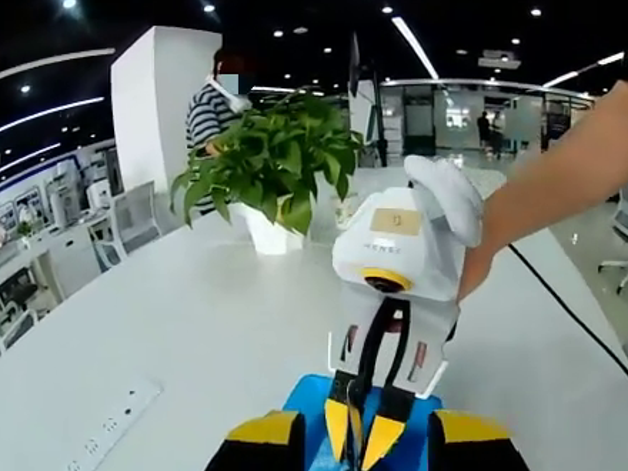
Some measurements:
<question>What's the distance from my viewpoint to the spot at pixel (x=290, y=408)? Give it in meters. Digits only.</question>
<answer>0.214</answer>
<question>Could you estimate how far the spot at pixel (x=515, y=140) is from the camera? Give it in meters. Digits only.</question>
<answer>4.612</answer>
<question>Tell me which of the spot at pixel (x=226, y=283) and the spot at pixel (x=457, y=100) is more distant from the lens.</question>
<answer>spot at pixel (x=457, y=100)</answer>
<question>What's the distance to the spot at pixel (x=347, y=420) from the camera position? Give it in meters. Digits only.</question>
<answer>0.171</answer>
